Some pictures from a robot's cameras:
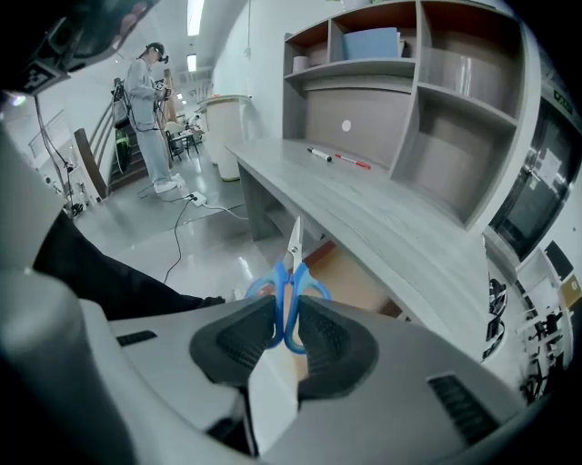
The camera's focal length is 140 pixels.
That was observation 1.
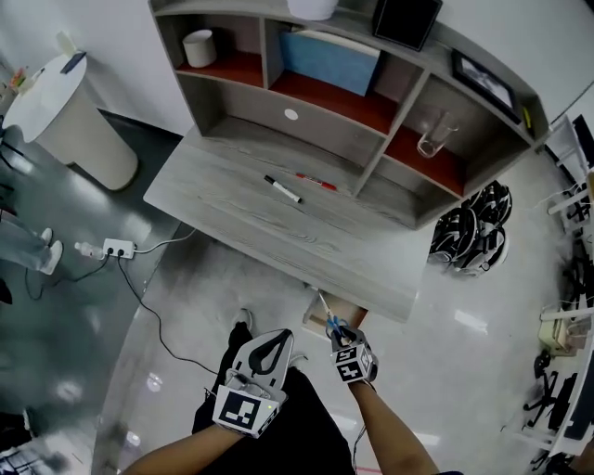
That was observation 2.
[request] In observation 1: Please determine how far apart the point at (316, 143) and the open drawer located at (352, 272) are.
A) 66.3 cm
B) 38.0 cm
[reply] A
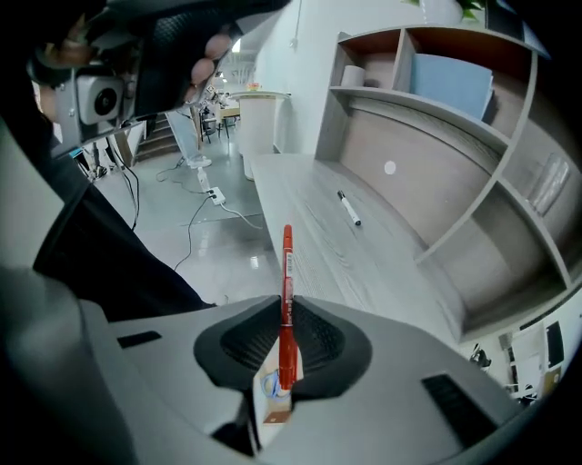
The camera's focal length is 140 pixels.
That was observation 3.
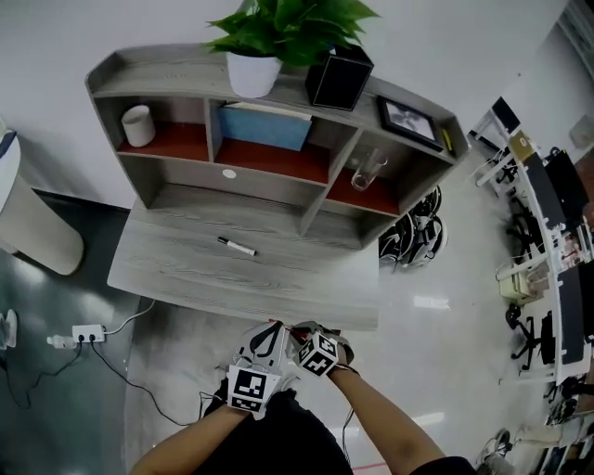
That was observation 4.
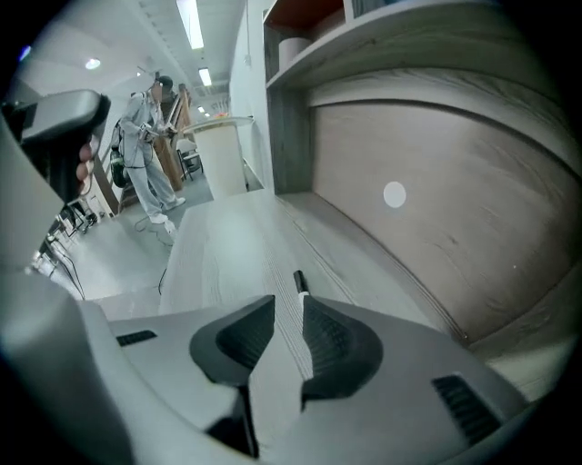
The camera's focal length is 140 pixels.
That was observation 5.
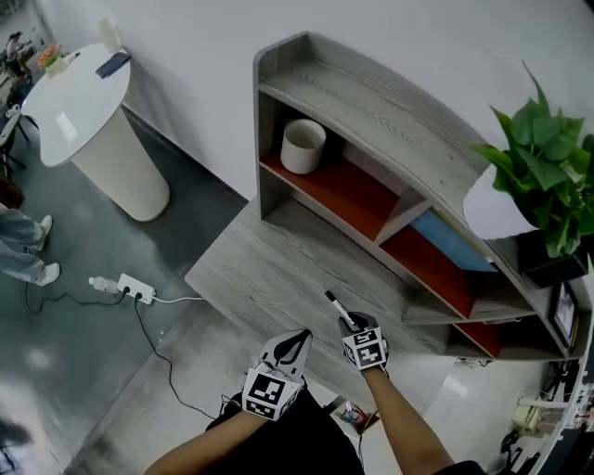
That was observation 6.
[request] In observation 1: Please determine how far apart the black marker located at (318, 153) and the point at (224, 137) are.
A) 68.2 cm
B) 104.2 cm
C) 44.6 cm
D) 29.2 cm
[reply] B
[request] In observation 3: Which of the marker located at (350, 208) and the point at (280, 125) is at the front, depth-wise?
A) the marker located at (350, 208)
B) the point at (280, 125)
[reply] A
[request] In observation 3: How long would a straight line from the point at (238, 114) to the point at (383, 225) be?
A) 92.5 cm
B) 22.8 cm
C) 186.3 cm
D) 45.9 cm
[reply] C
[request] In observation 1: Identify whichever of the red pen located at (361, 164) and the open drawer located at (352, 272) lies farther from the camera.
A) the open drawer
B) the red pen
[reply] B
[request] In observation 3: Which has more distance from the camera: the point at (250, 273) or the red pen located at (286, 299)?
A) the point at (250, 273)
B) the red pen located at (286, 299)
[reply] A
